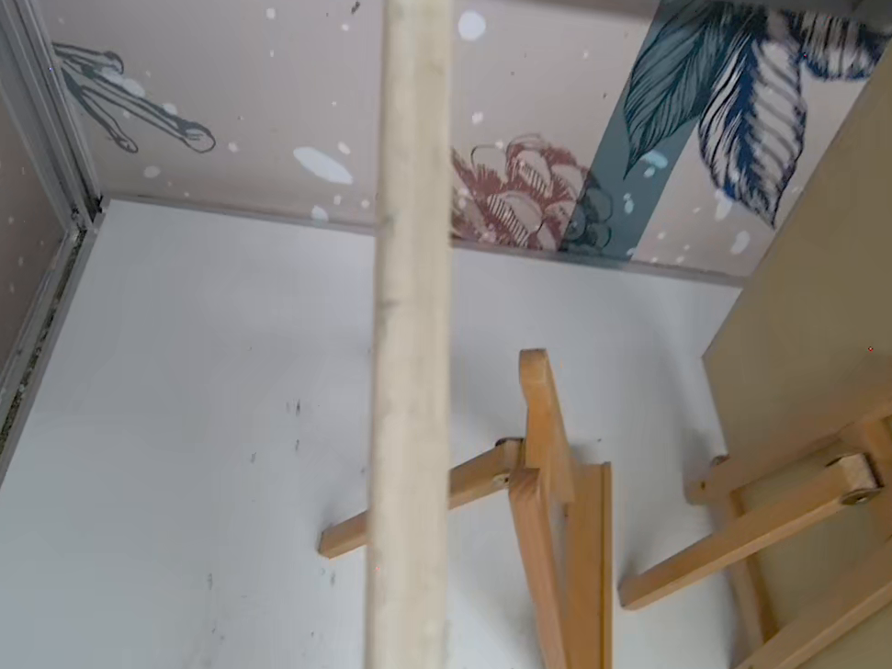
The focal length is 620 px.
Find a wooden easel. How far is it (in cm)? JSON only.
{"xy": [843, 425], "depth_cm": 36.5}
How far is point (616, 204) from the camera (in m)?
0.680
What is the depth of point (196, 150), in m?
0.652
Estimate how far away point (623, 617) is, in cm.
51.9
